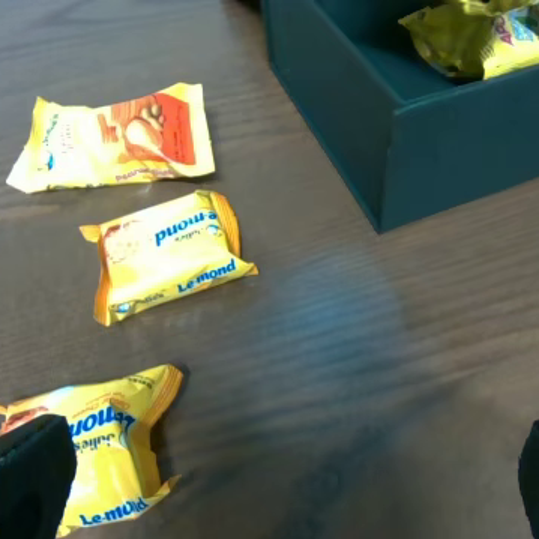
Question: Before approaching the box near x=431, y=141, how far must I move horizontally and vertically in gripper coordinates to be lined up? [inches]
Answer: 2.5 right, 1.1 up

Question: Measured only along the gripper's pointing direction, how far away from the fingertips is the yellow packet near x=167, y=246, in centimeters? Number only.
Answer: 14.9

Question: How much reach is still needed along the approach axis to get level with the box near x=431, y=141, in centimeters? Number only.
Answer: 15.2

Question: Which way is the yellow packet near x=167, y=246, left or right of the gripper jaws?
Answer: left

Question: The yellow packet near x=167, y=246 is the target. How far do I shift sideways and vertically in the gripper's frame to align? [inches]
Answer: 2.4 left, 0.9 down

